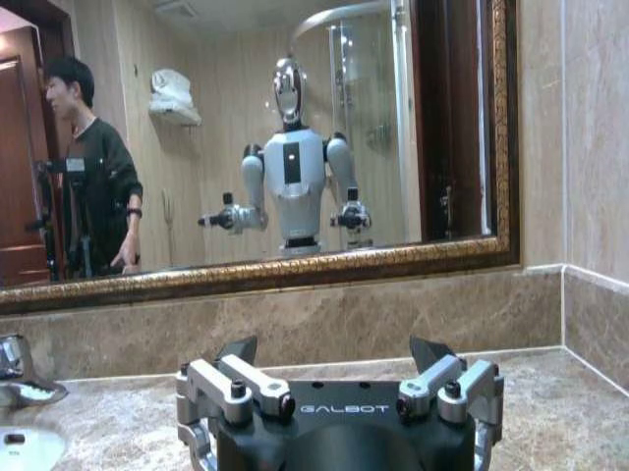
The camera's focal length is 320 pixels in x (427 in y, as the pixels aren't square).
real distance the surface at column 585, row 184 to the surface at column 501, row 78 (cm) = 19.9
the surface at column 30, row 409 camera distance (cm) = 65.3
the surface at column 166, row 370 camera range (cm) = 72.3
